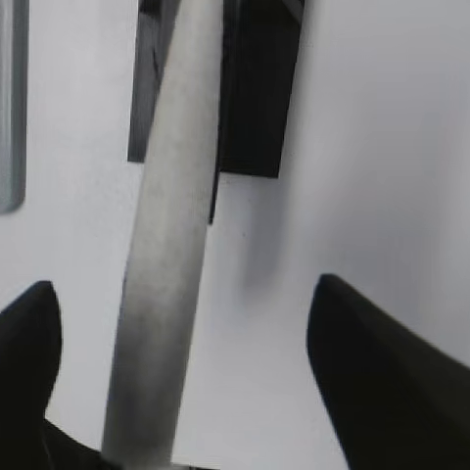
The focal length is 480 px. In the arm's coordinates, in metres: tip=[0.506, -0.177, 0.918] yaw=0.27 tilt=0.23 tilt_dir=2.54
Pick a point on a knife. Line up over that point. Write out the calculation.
Knife: pixel (164, 246)
Spot straight below the gripper: (186, 318)
Error right in the picture ≈ -0.003 m
Error up in the picture ≈ 0.022 m
Picture right, in the arm's axes = (cos(yaw), sin(yaw)) = (cos(0.27), sin(0.27)) = (0.964, 0.267)
Picture up, in the arm's axes = (-sin(yaw), cos(yaw)) = (-0.267, 0.964)
Move = error right · picture right + error up · picture up = -0.003 · (0.964, 0.267) + 0.022 · (-0.267, 0.964) = (-0.009, 0.020) m
Goal = tip + move = (0.506, -0.177) + (-0.009, 0.020) = (0.497, -0.157) m
Length of the move = √((-0.009)² + 0.020²) = 0.022 m
Lined up to begin with (within 0.02 m)? 0.022 ≥ 0.02, so no
